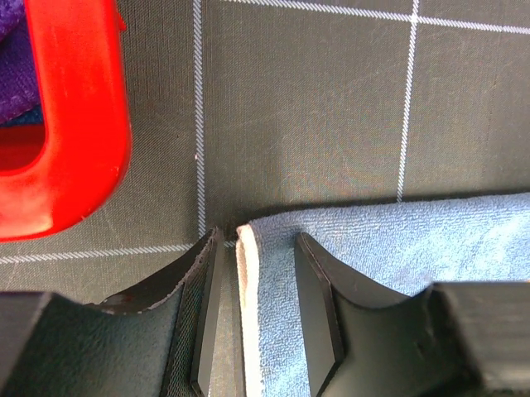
How far off are the gripper fingertips from the purple towel seen at (19,90)?

103 millimetres

From the wrist camera view, how far is the slate blue towel seen at (409,246) from the fingertips?

83 millimetres

